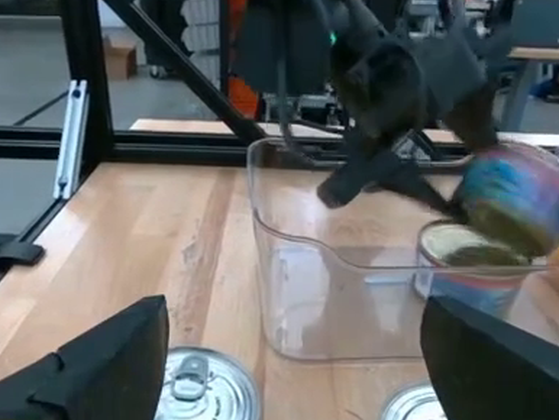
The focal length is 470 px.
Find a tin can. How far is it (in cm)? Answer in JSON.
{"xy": [523, 200], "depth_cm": 32.1}
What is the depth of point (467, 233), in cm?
34.4
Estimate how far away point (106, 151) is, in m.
0.620
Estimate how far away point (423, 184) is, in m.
0.343
